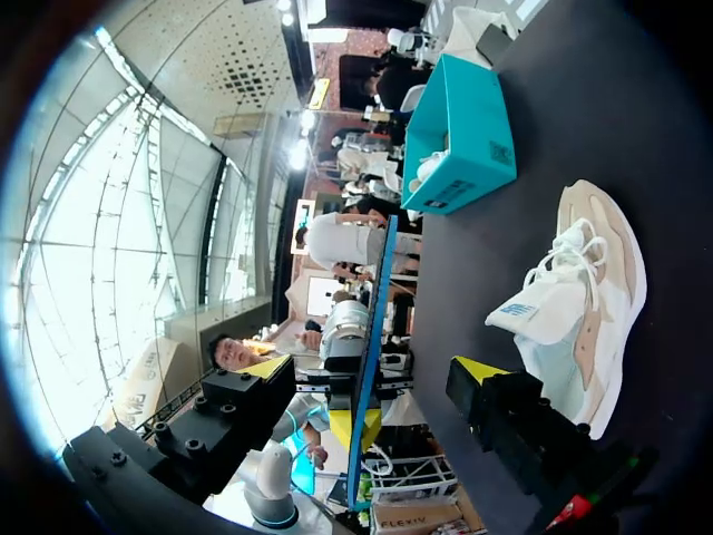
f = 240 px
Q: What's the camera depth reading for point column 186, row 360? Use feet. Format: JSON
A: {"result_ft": 12}
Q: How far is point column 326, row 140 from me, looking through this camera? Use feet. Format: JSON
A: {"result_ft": 18}
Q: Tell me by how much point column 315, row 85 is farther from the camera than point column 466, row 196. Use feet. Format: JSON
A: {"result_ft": 13}
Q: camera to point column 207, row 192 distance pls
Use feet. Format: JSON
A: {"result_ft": 15}
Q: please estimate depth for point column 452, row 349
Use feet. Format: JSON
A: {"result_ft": 2}
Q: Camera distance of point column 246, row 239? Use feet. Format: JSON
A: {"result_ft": 19}
